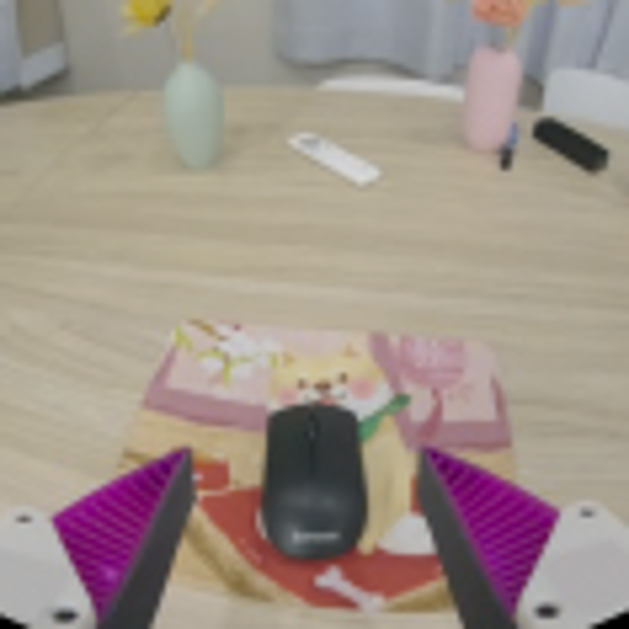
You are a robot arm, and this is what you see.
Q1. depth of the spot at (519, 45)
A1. 895 millimetres

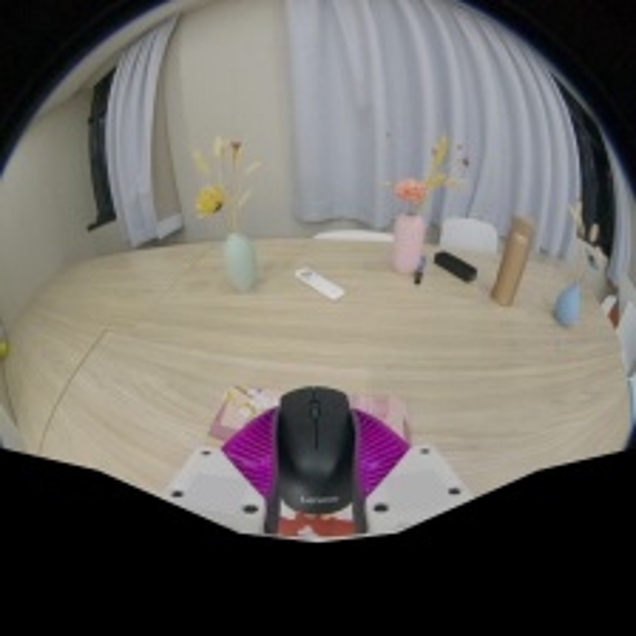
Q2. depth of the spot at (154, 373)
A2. 358 millimetres

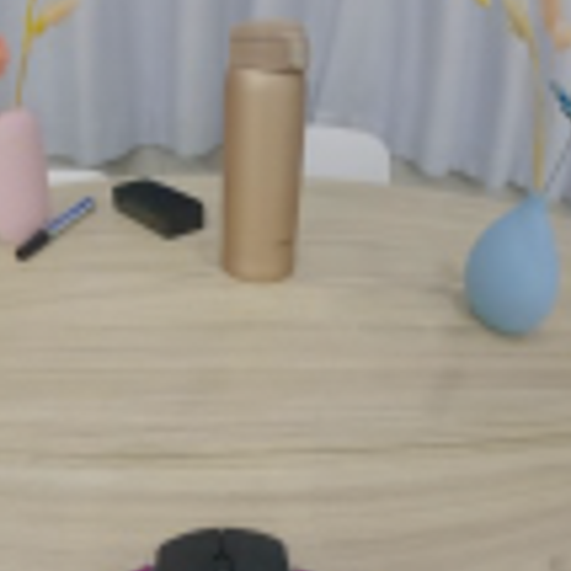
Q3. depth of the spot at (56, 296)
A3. 356 millimetres

